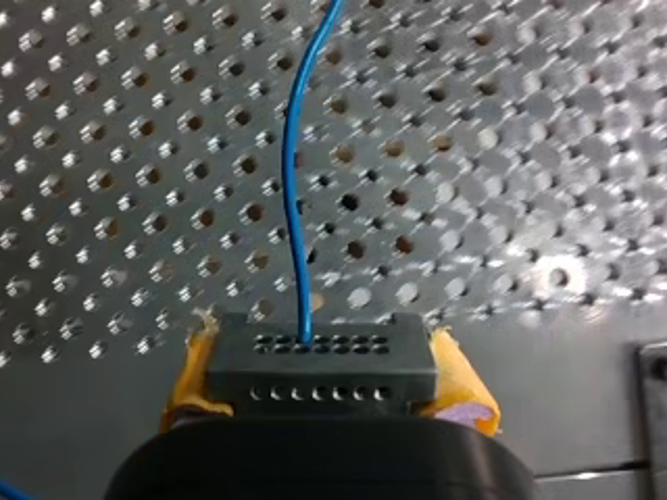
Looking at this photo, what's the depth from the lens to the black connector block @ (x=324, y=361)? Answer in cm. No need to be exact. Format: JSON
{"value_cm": 11}
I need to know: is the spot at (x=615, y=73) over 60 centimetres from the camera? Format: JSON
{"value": false}
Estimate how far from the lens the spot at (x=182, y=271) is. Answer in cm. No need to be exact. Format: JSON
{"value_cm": 26}
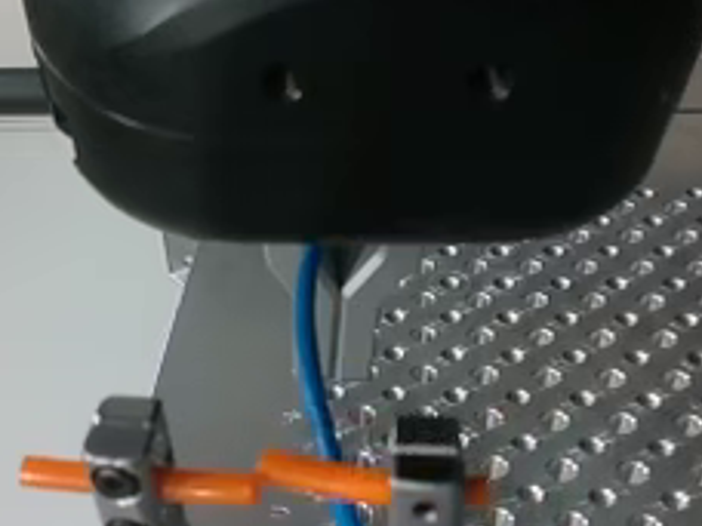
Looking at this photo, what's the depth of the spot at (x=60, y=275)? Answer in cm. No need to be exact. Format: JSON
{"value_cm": 151}
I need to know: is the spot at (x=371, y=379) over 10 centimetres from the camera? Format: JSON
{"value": true}
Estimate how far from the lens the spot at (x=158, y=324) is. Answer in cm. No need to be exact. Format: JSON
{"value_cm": 140}
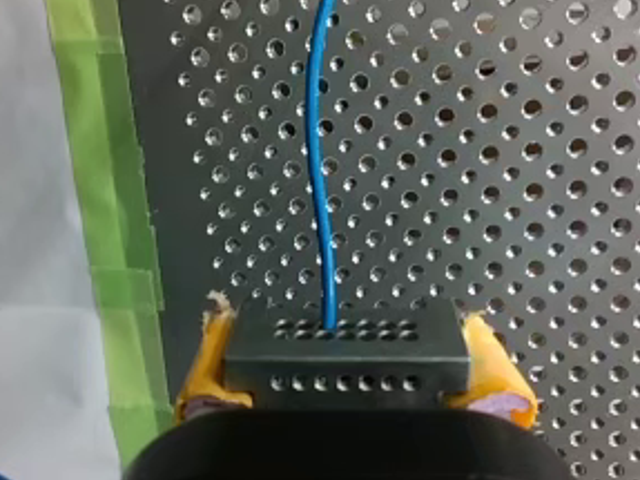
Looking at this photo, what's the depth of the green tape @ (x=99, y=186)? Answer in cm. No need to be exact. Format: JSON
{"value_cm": 38}
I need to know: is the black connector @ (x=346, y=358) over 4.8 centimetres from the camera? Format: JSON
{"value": true}
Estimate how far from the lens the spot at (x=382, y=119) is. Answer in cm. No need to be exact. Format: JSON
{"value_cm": 33}
